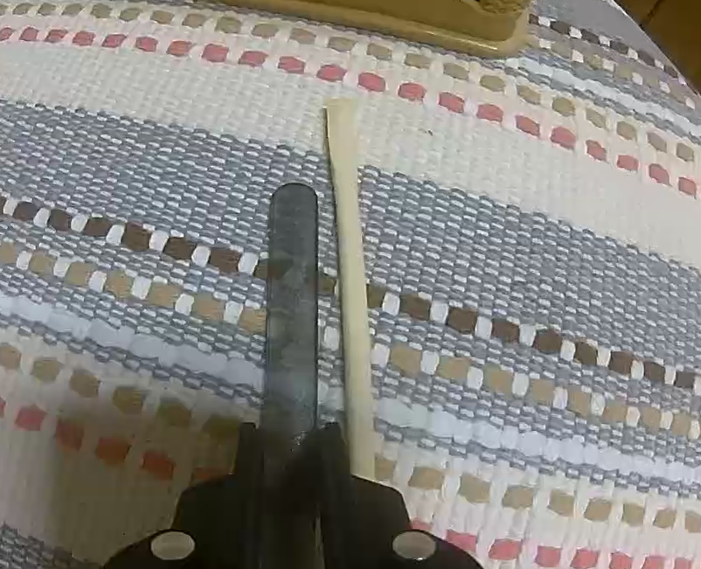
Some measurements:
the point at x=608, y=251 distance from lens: 0.151m.
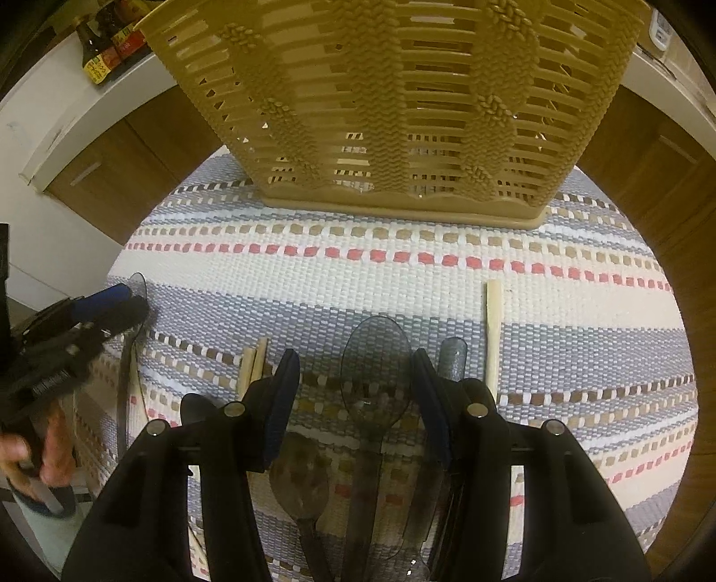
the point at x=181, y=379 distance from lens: 0.143m.
